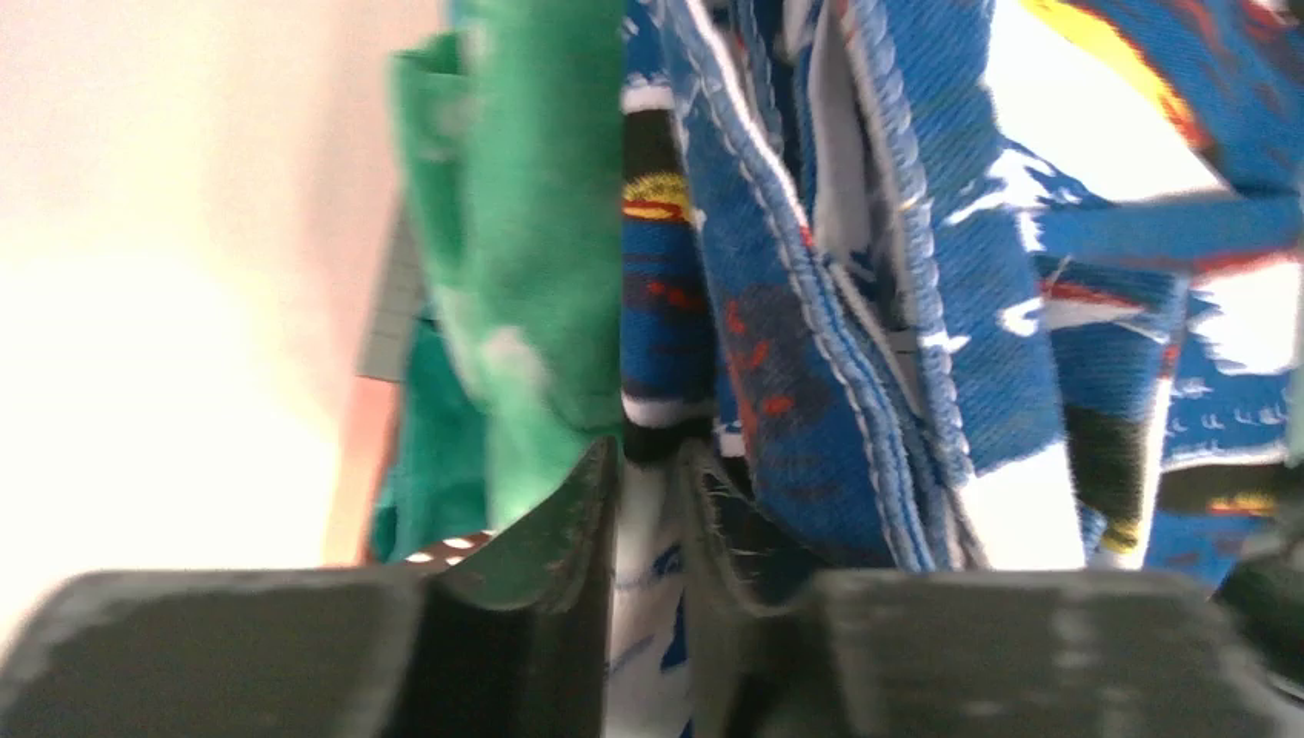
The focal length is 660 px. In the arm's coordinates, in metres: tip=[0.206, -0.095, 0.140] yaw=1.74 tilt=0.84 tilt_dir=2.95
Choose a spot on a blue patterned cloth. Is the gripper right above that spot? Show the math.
Blue patterned cloth: at (800, 354)
Going straight down, the gripper lands at: (648, 449)
Error right in the image ≈ 0.002 m
Error up in the image ≈ 0.026 m
Image right, in the arm's axes = (cos(yaw), sin(yaw)) = (cos(1.74), sin(1.74)) = (-0.168, 0.986)
Image up, in the arm's axes = (-sin(yaw), cos(yaw)) = (-0.986, -0.168)
Move = error right × image right + error up × image up = 0.002 × (-0.168, 0.986) + 0.026 × (-0.986, -0.168) = (-0.026, -0.002) m
Goal = tip + move = (0.206, -0.095) + (-0.026, -0.002) = (0.180, -0.097) m
Distance to move = √((-0.026)² + (-0.002)²) = 0.026 m
Lined up (within 0.02 m)? 0.026 ≥ 0.02, so no
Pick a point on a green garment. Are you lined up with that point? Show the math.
Green garment: at (531, 231)
Going straight down, the gripper lands at: (648, 449)
Error right in the image ≈ -0.025 m
Error up in the image ≈ 0.048 m
Image right, in the arm's axes = (cos(yaw), sin(yaw)) = (cos(1.74), sin(1.74)) = (-0.168, 0.986)
Image up, in the arm's axes = (-sin(yaw), cos(yaw)) = (-0.986, -0.168)
Move = error right × image right + error up × image up = -0.025 × (-0.168, 0.986) + 0.048 × (-0.986, -0.168) = (-0.043, -0.033) m
Goal = tip + move = (0.206, -0.095) + (-0.043, -0.033) = (0.163, -0.128) m
Distance to move = √((-0.043)² + (-0.033)²) = 0.054 m
Lined up (within 0.02 m)? 0.054 ≥ 0.02, so no
